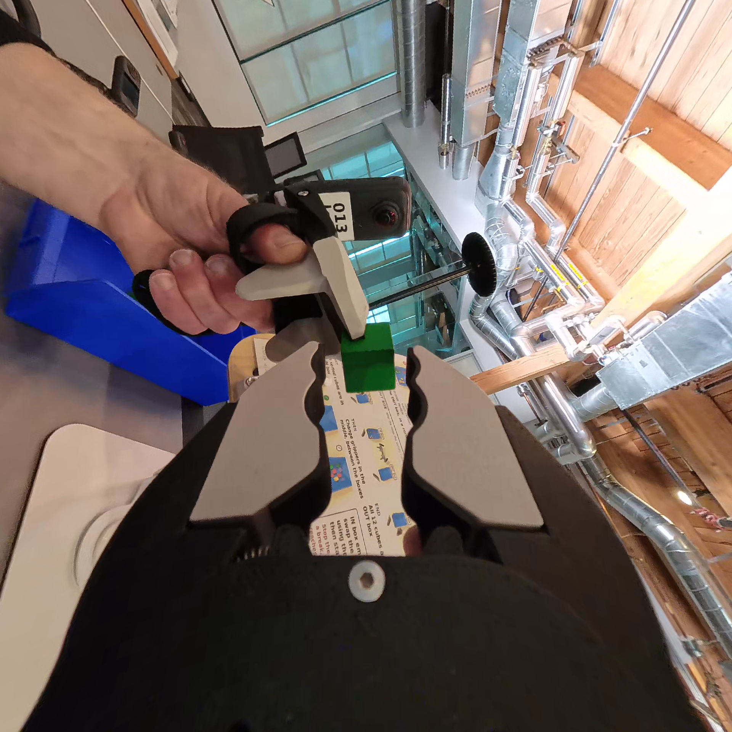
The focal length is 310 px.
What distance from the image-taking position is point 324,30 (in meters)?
3.828

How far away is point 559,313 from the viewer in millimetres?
2581

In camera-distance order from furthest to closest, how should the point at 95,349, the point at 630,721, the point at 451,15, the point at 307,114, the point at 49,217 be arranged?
the point at 307,114
the point at 451,15
the point at 95,349
the point at 49,217
the point at 630,721

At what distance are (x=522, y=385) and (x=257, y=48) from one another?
5297 millimetres

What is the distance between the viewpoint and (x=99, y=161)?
6.95 inches

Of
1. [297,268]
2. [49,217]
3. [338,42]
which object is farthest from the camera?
[338,42]

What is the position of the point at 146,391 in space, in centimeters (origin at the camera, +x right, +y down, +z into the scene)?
(-28.1, 3.2, 39.3)

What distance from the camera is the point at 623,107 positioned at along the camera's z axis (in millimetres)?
2098

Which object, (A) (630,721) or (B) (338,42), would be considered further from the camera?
(B) (338,42)

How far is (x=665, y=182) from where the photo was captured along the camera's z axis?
1.880m

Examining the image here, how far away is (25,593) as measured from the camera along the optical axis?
0.214m

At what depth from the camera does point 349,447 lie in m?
0.314

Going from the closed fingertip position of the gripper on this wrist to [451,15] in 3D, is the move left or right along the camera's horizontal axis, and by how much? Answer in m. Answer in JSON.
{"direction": "right", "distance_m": 0.894}

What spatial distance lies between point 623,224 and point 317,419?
355.0 cm

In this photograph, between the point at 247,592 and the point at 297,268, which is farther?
the point at 297,268

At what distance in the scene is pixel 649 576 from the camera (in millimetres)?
2975

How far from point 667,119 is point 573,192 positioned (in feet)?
3.411

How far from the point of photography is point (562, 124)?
2462mm

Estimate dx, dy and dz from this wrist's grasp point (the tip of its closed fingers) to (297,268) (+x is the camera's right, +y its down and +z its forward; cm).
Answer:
(-3.6, -4.3, 1.3)

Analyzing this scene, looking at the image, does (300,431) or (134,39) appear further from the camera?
(134,39)

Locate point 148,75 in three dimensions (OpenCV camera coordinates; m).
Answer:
(-0.795, -1.060, 1.120)

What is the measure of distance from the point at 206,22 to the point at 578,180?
4359mm

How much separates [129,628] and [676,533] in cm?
356.2

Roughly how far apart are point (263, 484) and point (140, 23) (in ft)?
6.465

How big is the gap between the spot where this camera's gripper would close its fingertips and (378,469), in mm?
207

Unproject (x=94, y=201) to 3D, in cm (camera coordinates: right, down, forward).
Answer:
(-16.2, -9.8, 18.3)

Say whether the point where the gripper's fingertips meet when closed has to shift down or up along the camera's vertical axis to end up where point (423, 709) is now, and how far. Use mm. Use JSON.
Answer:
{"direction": "down", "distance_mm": 51}
